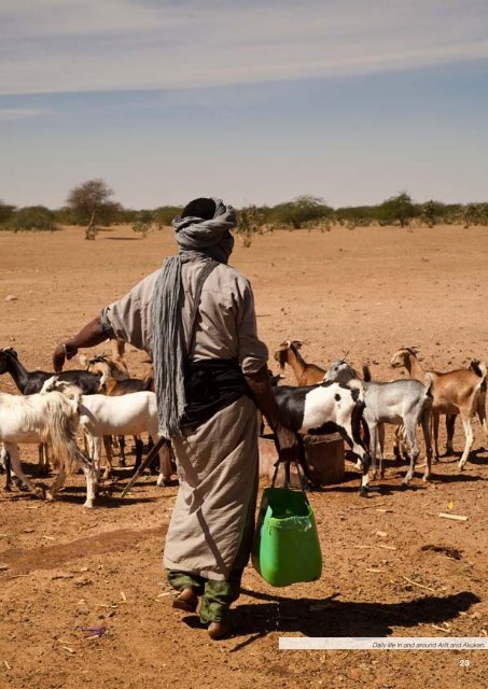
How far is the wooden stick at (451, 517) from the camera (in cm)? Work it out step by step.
Edge pixels: (438, 515), (468, 519)
Real size ≈ 25.9 cm
Size in pixels = √((468 - 438)² + (519 - 515)²) = 30 px
Focal length ≈ 950 px
Distance = focal length · real size / size in pixels = 950 · 25.9 / 30 = 820.2 cm
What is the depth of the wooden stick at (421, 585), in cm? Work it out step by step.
Edge pixels: (403, 578), (434, 592)
Real size ≈ 24.2 cm
Size in pixels = √((434 - 403)² + (592 - 578)²) = 34 px
Distance = focal length · real size / size in pixels = 950 · 24.2 / 34 = 676.2 cm
